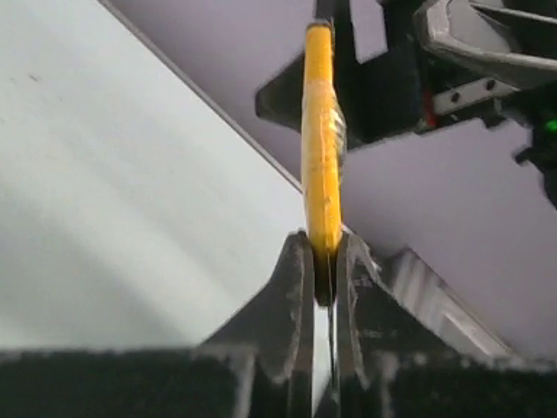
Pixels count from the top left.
**For this image, determine the depth of the point at (170, 306). Report lengths in mm. Tell me briefly.**
The point at (170, 306) sits 588 millimetres from the camera.

**In this picture, how far from the camera is the point at (425, 116), in mm? Use a full sentence.**
The camera is separated from the point at (425, 116) by 298 millimetres.

**how far away is the point at (231, 151) from the point at (148, 327)
Report lengths in mm. Use a full sentence.**
The distance separating the point at (148, 327) and the point at (231, 151) is roughly 278 millimetres.

**Depth comparison between the point at (396, 54) and the point at (302, 9): which is farther? Use a full sentence.**
Of the point at (396, 54) and the point at (302, 9), the more distant from the viewpoint is the point at (302, 9).

